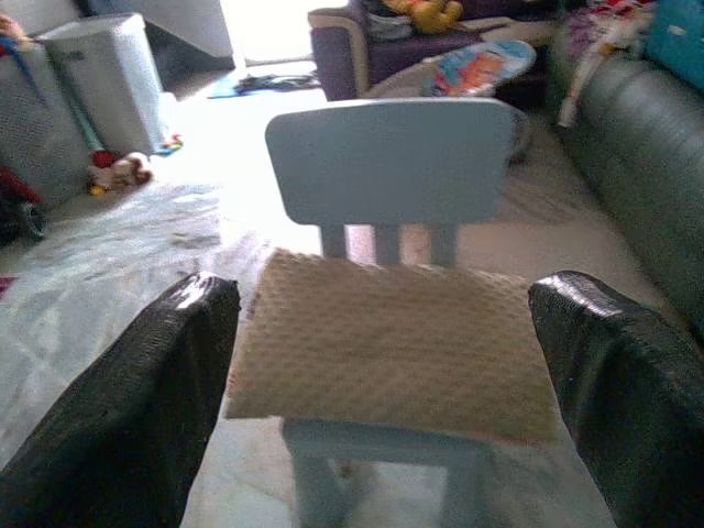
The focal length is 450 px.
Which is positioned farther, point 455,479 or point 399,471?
point 399,471

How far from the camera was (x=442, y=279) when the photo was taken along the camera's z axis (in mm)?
669

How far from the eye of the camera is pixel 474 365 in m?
0.565

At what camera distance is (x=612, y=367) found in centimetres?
7.2

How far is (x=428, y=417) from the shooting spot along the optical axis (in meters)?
0.542

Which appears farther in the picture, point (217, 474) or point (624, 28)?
point (624, 28)

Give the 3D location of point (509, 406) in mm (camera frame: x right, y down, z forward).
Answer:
(186, 175, 534)

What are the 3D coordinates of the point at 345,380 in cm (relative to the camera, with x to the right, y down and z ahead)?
(-1.0, 15.6, 58.3)

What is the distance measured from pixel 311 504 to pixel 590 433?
815 millimetres

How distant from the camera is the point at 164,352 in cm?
6.8

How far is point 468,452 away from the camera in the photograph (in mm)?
588

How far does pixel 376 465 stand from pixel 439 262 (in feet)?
1.461

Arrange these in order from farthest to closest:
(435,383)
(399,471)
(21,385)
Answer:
(21,385) → (399,471) → (435,383)

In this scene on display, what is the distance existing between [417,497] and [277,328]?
1.540ft

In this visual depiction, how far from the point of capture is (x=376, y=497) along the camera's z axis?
2.797 feet

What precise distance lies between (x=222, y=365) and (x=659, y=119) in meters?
1.223

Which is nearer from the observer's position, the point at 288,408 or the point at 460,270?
the point at 288,408

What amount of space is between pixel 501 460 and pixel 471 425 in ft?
1.409

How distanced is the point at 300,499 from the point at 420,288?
0.447 m

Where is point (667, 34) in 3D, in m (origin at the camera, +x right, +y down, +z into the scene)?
(0.768, -0.550, 1.106)

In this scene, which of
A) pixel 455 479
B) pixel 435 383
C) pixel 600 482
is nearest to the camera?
pixel 600 482

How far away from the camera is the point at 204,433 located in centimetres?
7.9

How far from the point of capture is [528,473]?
0.861m
